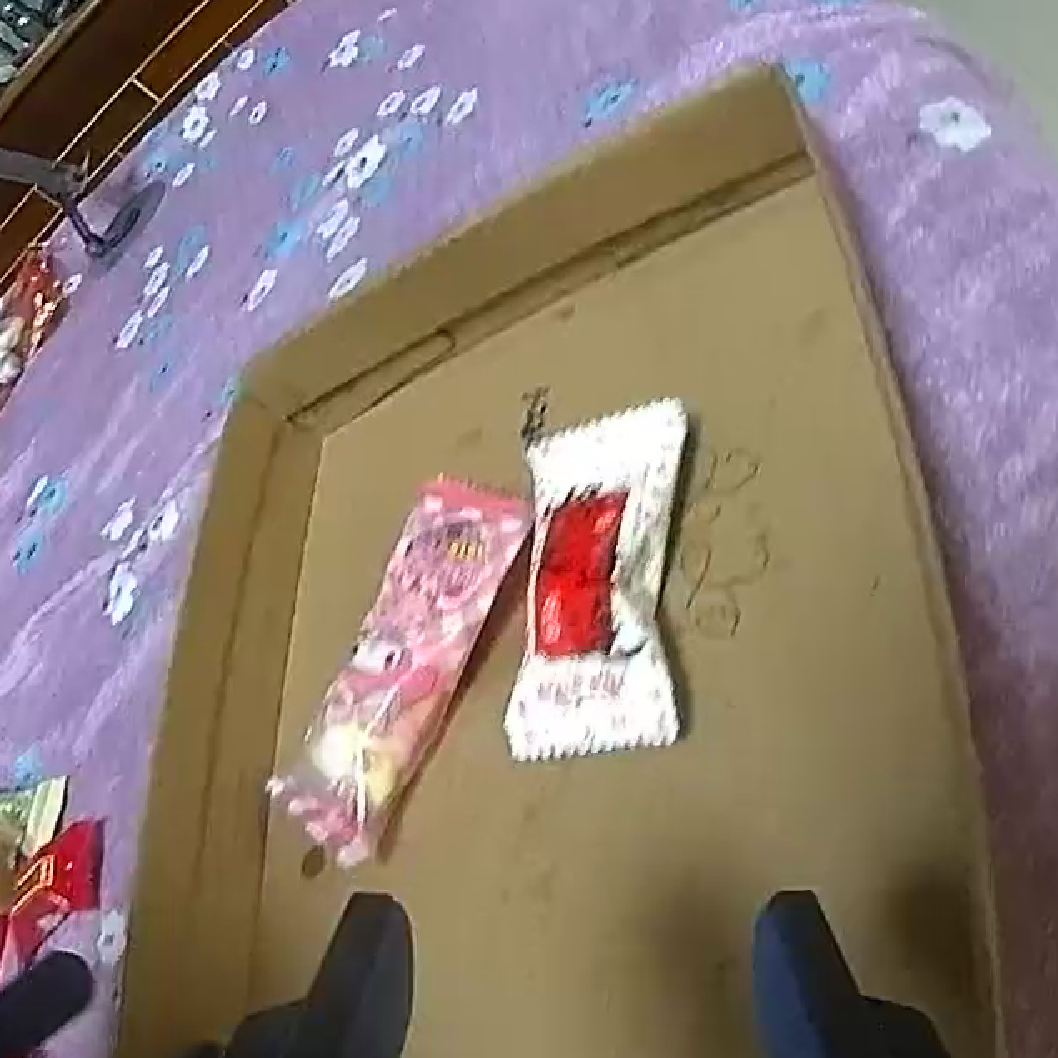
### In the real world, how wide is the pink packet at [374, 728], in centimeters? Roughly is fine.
Roughly 3 centimeters.

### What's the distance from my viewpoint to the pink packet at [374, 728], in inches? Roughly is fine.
Roughly 9 inches.

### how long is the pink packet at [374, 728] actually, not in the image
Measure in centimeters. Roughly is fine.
Roughly 10 centimeters.

